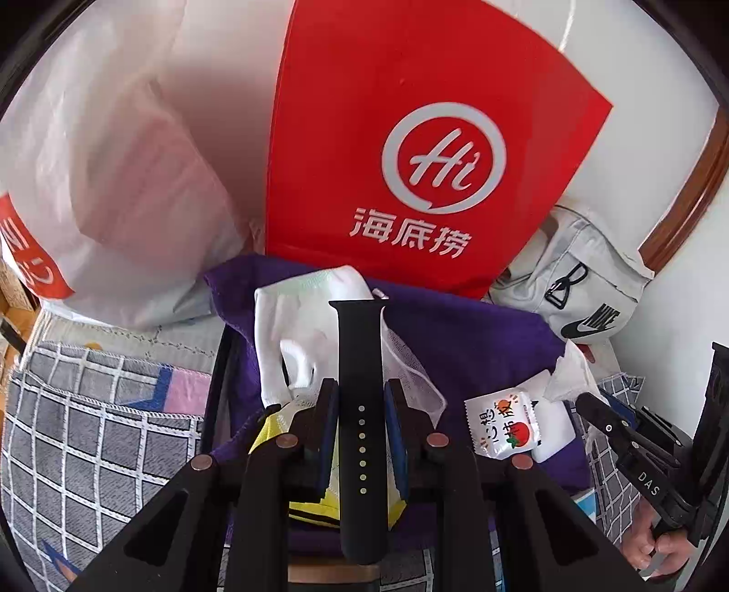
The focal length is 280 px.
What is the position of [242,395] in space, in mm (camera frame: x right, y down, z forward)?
(-80, 53, 172)

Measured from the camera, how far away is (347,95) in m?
0.12

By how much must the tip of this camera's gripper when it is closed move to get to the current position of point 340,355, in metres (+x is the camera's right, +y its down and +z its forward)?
(-0.009, -0.016, 0.005)

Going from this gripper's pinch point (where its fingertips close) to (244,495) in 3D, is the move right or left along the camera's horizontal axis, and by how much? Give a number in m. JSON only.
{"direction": "left", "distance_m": 0.028}

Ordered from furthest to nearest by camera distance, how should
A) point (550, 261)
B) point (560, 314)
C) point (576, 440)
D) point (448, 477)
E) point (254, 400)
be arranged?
point (560, 314)
point (550, 261)
point (576, 440)
point (254, 400)
point (448, 477)

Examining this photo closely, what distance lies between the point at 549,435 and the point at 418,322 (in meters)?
0.17

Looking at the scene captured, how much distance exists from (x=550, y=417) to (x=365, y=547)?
0.682 feet

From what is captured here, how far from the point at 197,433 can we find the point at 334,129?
0.724 feet

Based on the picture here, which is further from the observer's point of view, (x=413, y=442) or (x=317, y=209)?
(x=317, y=209)

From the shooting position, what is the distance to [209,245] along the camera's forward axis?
180mm

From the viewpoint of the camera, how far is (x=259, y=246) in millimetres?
229

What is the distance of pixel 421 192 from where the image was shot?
0.18m

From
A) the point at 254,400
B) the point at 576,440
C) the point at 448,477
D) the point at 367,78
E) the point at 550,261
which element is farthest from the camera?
the point at 550,261

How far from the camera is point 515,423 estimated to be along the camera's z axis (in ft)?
0.67

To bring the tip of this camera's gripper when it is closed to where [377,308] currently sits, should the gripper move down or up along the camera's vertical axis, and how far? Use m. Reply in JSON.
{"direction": "up", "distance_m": 0.039}

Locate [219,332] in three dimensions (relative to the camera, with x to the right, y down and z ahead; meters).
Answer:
(-0.118, 0.014, 0.215)

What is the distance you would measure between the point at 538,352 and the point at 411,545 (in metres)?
0.23

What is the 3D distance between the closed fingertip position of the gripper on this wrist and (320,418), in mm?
40

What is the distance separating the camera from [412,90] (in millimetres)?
117

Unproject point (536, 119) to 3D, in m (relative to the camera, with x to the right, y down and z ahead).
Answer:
(0.116, -0.130, 0.121)

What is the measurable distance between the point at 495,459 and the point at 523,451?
183 mm

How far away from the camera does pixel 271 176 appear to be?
0.17m

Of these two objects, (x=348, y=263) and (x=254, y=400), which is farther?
(x=348, y=263)

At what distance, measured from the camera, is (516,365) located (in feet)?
0.86

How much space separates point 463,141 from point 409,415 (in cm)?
16.0

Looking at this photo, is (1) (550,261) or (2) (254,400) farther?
(1) (550,261)

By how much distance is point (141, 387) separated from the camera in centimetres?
16.4
